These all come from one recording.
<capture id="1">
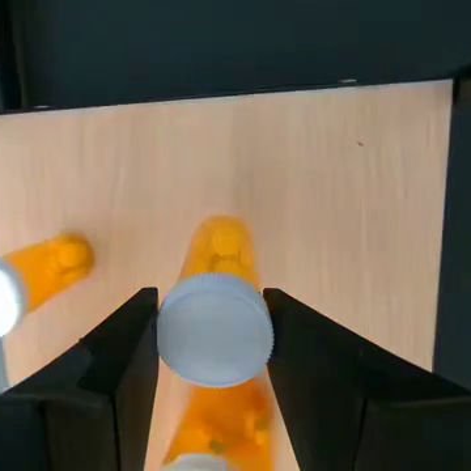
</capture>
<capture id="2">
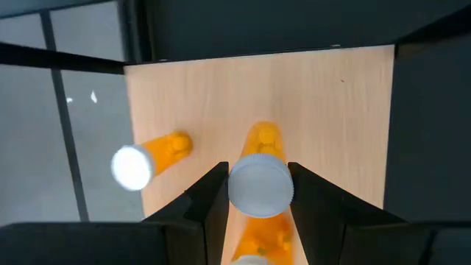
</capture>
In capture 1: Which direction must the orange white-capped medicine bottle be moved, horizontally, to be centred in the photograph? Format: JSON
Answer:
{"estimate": "right"}
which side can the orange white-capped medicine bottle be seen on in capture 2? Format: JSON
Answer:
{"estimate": "left"}
